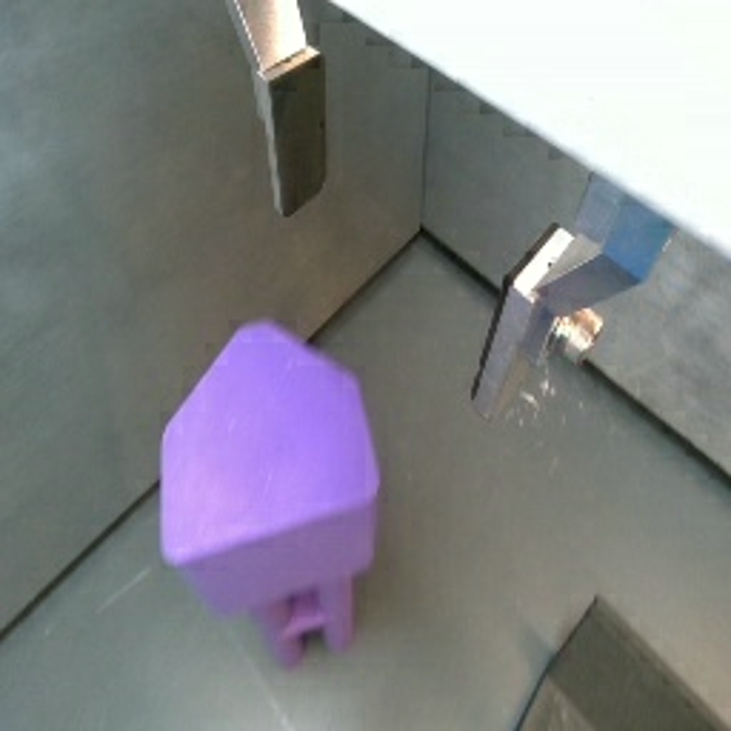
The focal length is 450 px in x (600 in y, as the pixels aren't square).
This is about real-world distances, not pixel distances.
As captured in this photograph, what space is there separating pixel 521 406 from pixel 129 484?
24.7 cm

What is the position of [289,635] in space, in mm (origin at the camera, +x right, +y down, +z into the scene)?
(-28, 83, 186)

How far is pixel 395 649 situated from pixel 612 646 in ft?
0.34

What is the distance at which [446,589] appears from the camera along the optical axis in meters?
0.24

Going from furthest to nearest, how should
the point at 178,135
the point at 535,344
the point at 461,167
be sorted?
the point at 461,167, the point at 178,135, the point at 535,344

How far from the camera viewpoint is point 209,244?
0.28 m

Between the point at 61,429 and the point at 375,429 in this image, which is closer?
the point at 61,429

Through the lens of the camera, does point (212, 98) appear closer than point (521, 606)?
No

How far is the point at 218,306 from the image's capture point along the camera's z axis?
0.919 feet

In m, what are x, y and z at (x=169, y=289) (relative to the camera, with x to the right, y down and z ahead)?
(-0.111, -0.035, 0.264)

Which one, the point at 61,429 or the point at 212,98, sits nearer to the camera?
the point at 61,429

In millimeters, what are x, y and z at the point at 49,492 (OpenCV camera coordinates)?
(-164, 50, 237)

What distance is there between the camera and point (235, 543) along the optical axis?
106mm

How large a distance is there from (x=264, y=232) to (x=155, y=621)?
0.18 m

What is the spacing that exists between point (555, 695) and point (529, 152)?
260 millimetres

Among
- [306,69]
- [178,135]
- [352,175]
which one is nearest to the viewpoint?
[306,69]

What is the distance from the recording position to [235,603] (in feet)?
0.42

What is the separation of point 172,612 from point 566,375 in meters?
0.27

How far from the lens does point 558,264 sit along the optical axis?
4.42 inches

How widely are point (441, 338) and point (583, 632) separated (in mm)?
166

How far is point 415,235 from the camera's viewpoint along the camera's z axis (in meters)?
0.37

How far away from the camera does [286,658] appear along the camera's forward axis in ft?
0.68

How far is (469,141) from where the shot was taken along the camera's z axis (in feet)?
1.13
